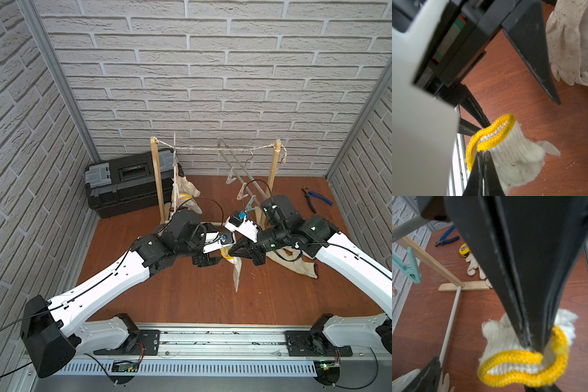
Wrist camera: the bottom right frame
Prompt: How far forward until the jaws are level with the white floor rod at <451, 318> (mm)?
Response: 242

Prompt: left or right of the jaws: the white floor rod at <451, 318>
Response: left

